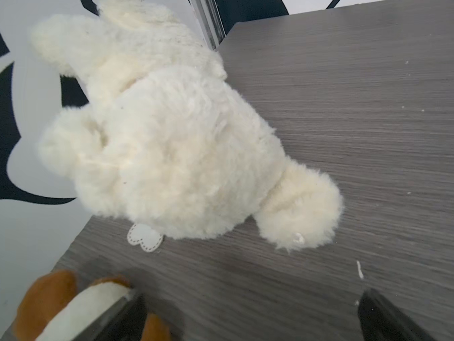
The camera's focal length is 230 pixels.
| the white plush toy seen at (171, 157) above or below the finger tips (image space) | Above. |
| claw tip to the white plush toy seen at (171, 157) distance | 0.070 m. |
